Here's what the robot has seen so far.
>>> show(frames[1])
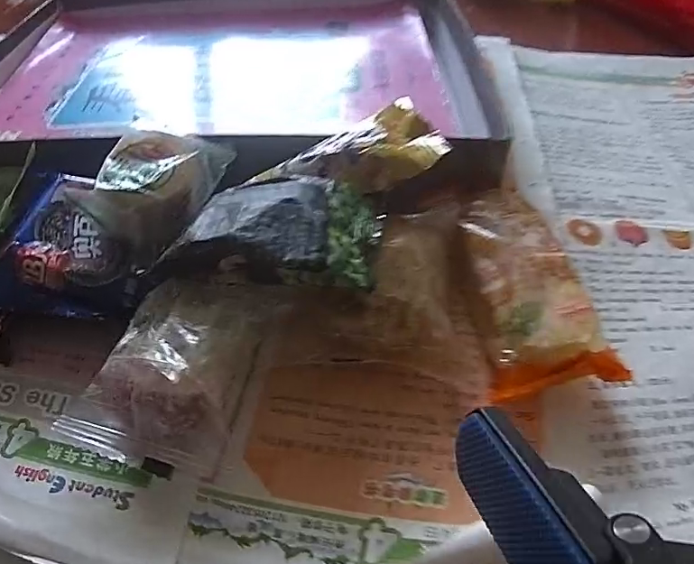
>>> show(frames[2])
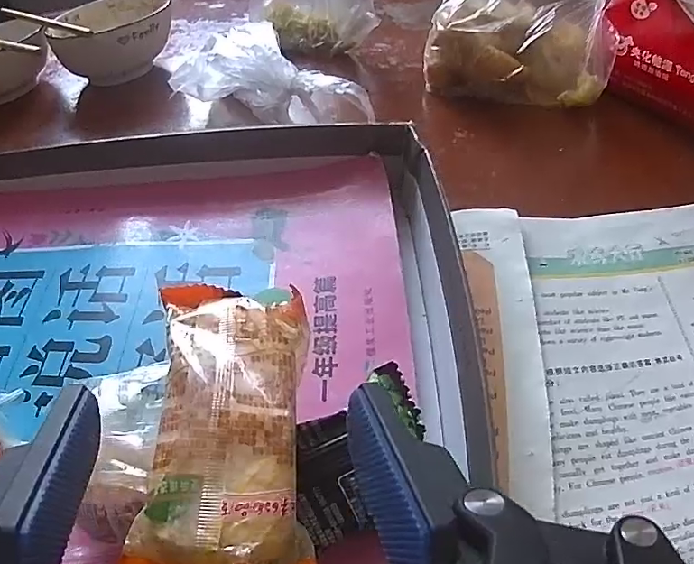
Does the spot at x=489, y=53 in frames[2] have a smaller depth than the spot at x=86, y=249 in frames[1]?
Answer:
No
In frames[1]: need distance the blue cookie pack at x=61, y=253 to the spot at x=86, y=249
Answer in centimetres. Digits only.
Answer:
0.9
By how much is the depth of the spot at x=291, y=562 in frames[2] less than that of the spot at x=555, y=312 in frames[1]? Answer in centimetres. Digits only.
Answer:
6.2
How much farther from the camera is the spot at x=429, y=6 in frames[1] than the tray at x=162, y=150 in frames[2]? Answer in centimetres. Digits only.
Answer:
8.6
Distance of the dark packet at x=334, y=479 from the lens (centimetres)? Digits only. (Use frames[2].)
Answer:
15.3
